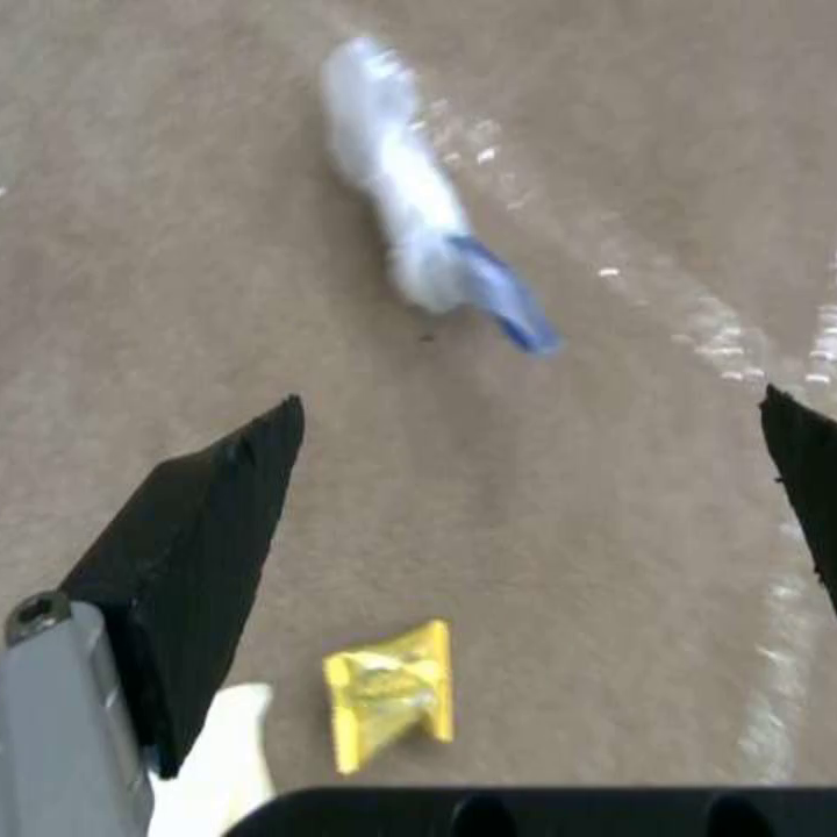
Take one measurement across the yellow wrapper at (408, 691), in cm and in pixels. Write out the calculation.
True size ≈ 7.5 cm
Endpoints: (331, 716), (451, 678)
Size in the image = √((451 − 331)² + (716 − 678)²) = 126 px
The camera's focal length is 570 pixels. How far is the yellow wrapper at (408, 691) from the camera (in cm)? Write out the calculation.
Depth = focal length × true size ÷ size in the image = 570 × 7.5 ÷ 126 = 33.9 cm
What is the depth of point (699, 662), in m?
0.421
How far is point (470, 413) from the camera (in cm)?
40.2
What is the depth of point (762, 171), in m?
0.493
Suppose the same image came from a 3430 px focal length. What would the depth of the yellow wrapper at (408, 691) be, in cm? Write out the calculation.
Depth = focal length × true size ÷ size in the image = 3430 × 7.5 ÷ 126 = 204.2 cm
